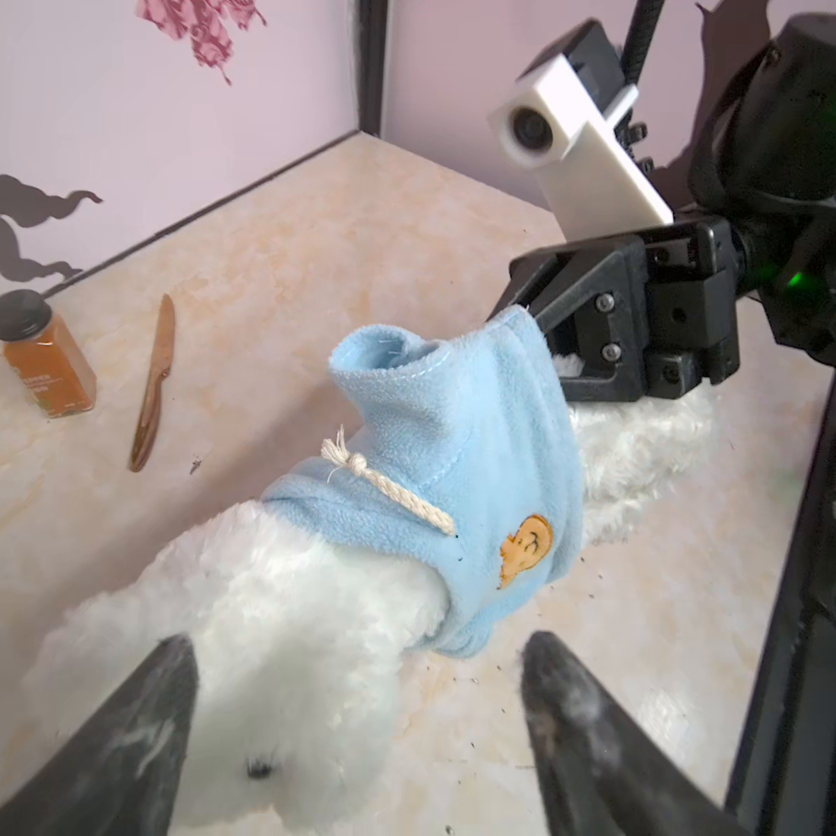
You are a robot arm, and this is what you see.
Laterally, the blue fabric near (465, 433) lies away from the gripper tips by 4.2cm to the right.
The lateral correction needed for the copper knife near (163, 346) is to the left.
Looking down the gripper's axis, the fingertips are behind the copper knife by 39.6cm.
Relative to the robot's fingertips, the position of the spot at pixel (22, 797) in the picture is lower.
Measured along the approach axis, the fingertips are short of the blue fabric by 8.2cm.
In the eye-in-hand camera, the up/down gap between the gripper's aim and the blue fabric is 0.2cm up.
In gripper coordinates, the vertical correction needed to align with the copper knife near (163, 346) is 8.5cm down.
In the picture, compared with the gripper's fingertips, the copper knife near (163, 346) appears higher.
